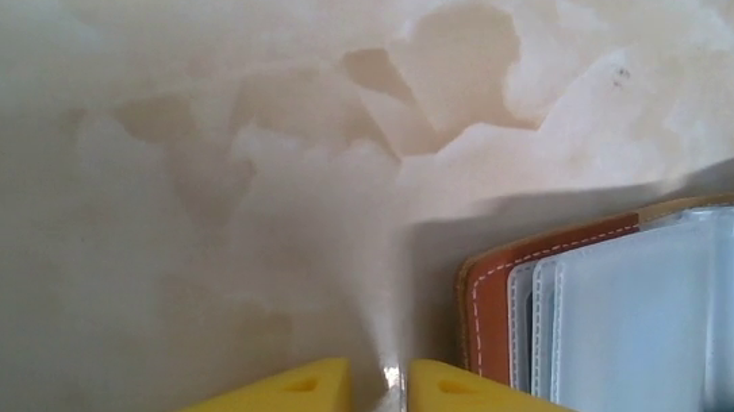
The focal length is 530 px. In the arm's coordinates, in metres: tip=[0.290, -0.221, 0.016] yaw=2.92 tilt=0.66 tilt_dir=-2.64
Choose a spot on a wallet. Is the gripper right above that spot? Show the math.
Wallet: at (661, 319)
Spot straight below the gripper: (369, 376)
Gap right in the picture ≈ 0.070 m
Gap up in the picture ≈ 0.004 m
Picture right, in the arm's axes = (cos(yaw), sin(yaw)) = (cos(2.92), sin(2.92)) = (-0.976, 0.220)
Picture up, in the arm's axes = (-sin(yaw), cos(yaw)) = (-0.220, -0.976)
Move = gap right × picture right + gap up × picture up = 0.070 × (-0.976, 0.220) + 0.004 × (-0.220, -0.976) = (-0.069, 0.011) m
Target = tip + move = (0.290, -0.221) + (-0.069, 0.011) = (0.221, -0.210) m
Distance to move = √((-0.069)² + 0.011²) = 0.070 m
Lined up (within 0.02 m)? 0.070 ≥ 0.02, so no
